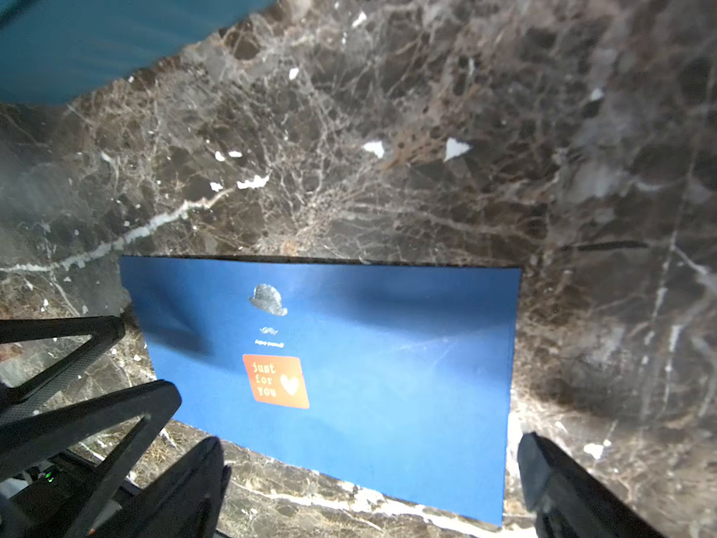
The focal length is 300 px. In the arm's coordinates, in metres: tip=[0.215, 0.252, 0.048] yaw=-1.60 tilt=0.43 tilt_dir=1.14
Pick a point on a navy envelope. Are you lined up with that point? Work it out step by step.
Navy envelope: at (364, 349)
Going straight down, the gripper lands at: (408, 376)
Error right in the image ~ -0.020 m
Error up in the image ~ 0.007 m
Image right, in the arm's axes = (cos(yaw), sin(yaw)) = (cos(-1.60), sin(-1.60)) = (-0.029, -1.000)
Image up, in the arm's axes = (-sin(yaw), cos(yaw)) = (1.000, -0.029)
Move = error right * image right + error up * image up = -0.020 * (-0.029, -1.000) + 0.007 * (1.000, -0.029) = (0.008, 0.020) m
Target = tip + move = (0.215, 0.252) + (0.008, 0.020) = (0.223, 0.272) m
Distance to move = sqrt(0.008**2 + 0.020**2) = 0.022 m
Lined up (within 0.02 m)? 0.022 >= 0.02, so no
